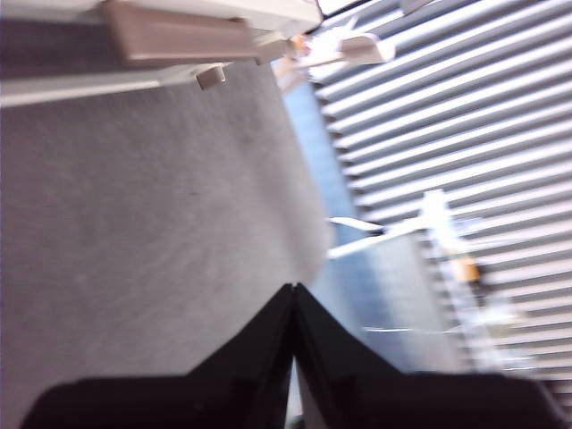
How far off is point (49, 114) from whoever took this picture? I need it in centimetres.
35.3 centimetres
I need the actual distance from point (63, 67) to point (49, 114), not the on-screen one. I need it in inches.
3.8 inches
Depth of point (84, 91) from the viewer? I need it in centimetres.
35.5 centimetres
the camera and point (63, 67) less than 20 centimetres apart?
No
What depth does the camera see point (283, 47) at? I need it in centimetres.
40.6 centimetres
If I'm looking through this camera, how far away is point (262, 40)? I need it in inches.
15.0 inches
